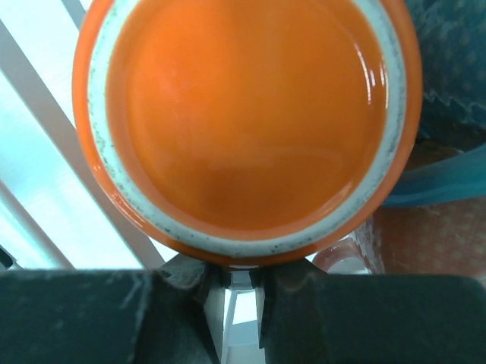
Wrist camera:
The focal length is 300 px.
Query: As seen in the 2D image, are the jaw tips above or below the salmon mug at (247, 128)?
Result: below
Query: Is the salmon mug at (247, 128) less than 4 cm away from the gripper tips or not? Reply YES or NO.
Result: NO
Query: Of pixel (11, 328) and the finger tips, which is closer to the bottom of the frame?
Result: pixel (11, 328)
